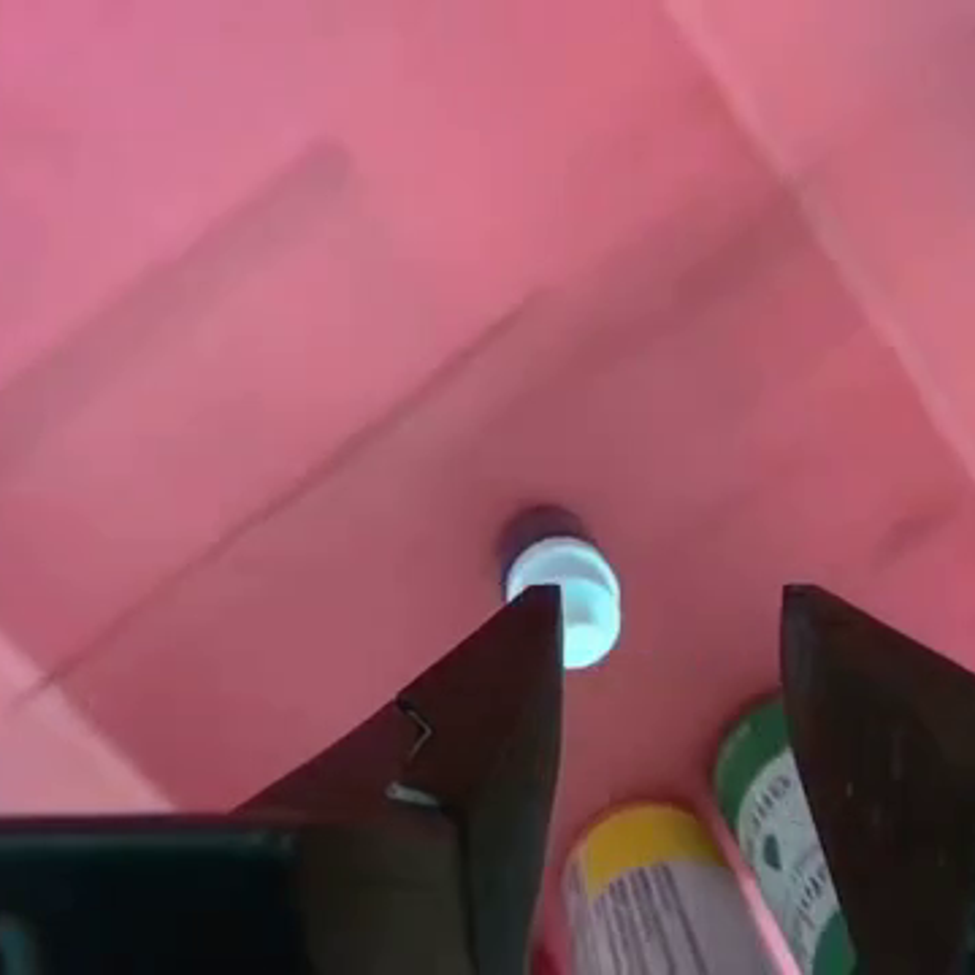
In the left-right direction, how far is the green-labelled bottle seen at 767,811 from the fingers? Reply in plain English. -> Centering the tool tip on the green-labelled bottle seen at 767,811 calls for a sideways translation of 18 mm right.
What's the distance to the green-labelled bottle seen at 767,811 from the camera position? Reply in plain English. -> The camera sees the green-labelled bottle seen at 767,811 at a depth of 153 mm.
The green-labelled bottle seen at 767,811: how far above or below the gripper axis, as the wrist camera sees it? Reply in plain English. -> The vertical component of the green-labelled bottle seen at 767,811's offset from the gripper axis, in the wrist image, is 51 mm down.
